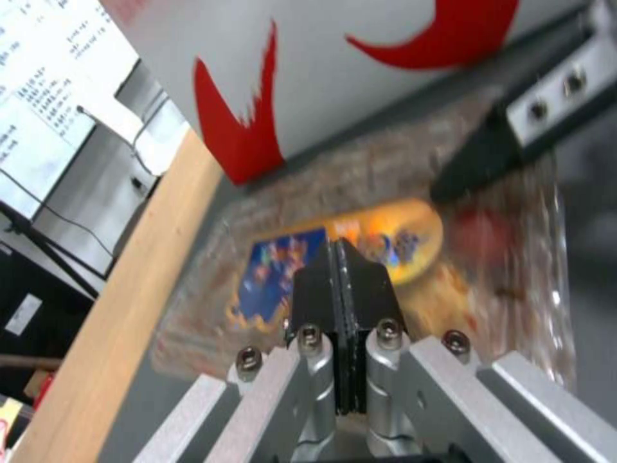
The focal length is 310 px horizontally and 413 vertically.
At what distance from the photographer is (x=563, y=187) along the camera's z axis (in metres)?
0.129

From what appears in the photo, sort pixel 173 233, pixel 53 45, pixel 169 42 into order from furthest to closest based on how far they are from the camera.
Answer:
pixel 53 45 > pixel 173 233 > pixel 169 42

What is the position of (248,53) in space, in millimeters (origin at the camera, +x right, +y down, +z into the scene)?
(-41, -94, 217)

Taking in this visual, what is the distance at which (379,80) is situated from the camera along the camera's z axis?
0.682 ft

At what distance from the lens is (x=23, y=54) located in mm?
1789

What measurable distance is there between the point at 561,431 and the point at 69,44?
2.631m

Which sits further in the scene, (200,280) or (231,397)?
(200,280)

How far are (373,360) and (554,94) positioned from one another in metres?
0.085

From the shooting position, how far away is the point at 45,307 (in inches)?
77.31

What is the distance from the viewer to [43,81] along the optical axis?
1.850 metres

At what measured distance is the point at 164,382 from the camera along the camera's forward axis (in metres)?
0.251

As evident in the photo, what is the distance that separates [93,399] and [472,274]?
14.51 inches

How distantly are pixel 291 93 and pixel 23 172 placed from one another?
2.211m

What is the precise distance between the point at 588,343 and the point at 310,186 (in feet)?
0.576

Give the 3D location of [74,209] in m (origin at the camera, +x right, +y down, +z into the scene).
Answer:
(-1.582, -0.122, 2.103)

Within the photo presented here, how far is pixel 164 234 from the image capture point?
415mm

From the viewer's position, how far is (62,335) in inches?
79.96

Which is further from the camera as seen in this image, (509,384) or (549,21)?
(549,21)

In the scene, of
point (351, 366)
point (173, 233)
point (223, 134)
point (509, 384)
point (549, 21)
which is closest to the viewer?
point (509, 384)

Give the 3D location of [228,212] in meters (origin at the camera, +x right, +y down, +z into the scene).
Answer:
(-0.079, -0.016, 0.313)

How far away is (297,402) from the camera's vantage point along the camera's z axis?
87mm

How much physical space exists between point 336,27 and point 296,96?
0.173 ft

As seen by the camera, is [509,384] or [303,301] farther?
[303,301]
